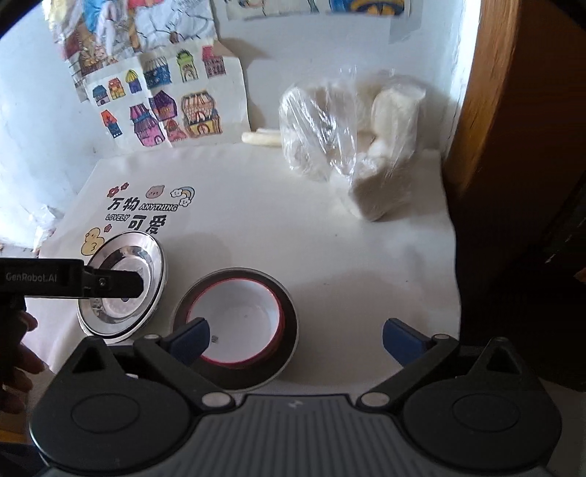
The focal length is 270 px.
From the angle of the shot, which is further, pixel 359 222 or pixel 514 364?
pixel 359 222

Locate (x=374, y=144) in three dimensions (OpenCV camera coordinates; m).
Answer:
(0.093, -0.129, 0.290)

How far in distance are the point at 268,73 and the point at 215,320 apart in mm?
373

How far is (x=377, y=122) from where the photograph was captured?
0.941 ft

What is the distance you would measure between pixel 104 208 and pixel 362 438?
22.46 inches

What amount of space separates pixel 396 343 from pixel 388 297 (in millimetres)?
186

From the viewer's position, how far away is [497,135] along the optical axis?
239mm

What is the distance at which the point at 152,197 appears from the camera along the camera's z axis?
43.1cm

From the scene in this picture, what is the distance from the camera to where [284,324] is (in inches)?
9.04

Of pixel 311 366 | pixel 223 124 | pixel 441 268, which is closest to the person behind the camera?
pixel 311 366

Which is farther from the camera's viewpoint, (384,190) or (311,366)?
(384,190)

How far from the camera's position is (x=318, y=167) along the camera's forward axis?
379 millimetres

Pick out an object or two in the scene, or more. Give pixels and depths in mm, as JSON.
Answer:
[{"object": "white cloth", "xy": [293, 228], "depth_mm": 359}]

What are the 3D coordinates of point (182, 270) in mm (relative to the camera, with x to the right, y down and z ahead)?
(-150, 21, 341)

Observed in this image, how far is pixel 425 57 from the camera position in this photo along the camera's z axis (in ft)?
0.955

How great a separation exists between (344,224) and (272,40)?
0.985 feet

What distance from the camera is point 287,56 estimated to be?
0.336 m

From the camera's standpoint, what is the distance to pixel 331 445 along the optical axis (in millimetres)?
42
